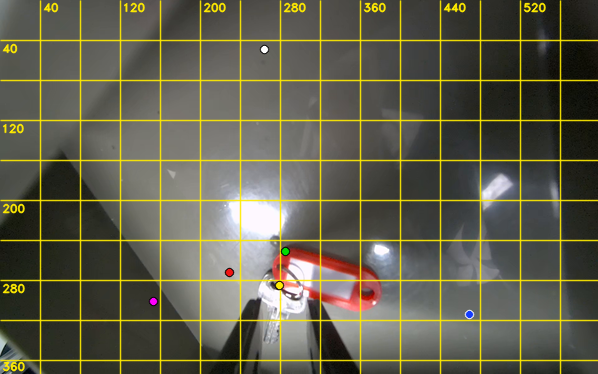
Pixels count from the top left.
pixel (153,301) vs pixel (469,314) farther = Pixel (153,301)
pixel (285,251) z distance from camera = 94 millimeters
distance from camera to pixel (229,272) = 111 millimeters
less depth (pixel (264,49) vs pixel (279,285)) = Pixel (264,49)
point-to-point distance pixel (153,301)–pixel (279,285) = 82 millimeters
